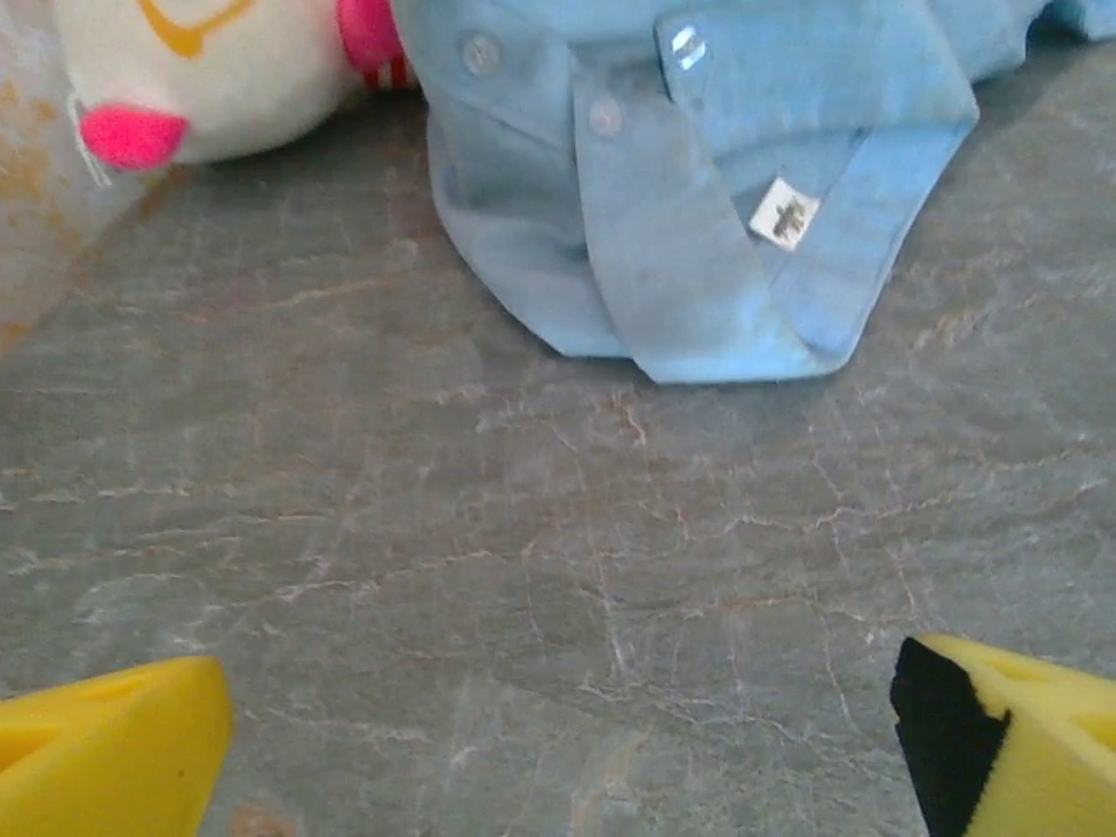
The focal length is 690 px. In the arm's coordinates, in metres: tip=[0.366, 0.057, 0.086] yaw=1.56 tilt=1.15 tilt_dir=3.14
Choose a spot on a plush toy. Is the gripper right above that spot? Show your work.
Plush toy: at (194, 61)
Going straight down, the gripper lands at: (570, 789)
Gap right in the picture ≈ -0.133 m
Gap up in the picture ≈ 0.230 m
Picture right, in the arm's axes = (cos(yaw), sin(yaw)) = (cos(1.56), sin(1.56)) = (0.011, 1.000)
Picture up, in the arm's axes = (-sin(yaw), cos(yaw)) = (-1.000, 0.011)
Move = gap right × picture right + gap up × picture up = -0.133 × (0.011, 1.000) + 0.230 × (-1.000, 0.011) = (-0.231, -0.130) m
Target = tip + move = (0.366, 0.057) + (-0.231, -0.130) = (0.135, -0.073) m
Length of the move = √((-0.231)² + (-0.130)²) = 0.265 m
Lined up (within 0.02 m)? 0.265 ≥ 0.02, so no
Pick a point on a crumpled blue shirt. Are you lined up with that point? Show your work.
Crumpled blue shirt: at (698, 175)
Going straight down, the gripper lands at: (570, 789)
Gap right in the picture ≈ 0.044 m
Gap up in the picture ≈ 0.160 m
Picture right, in the arm's axes = (cos(yaw), sin(yaw)) = (cos(1.56), sin(1.56)) = (0.011, 1.000)
Picture up, in the arm's axes = (-sin(yaw), cos(yaw)) = (-1.000, 0.011)
Move = gap right × picture right + gap up × picture up = 0.044 × (0.011, 1.000) + 0.160 × (-1.000, 0.011) = (-0.160, 0.046) m
Target = tip + move = (0.366, 0.057) + (-0.160, 0.046) = (0.206, 0.103) m
Length of the move = √((-0.160)² + 0.046²) = 0.166 m
Lined up (within 0.02 m)? 0.166 ≥ 0.02, so no
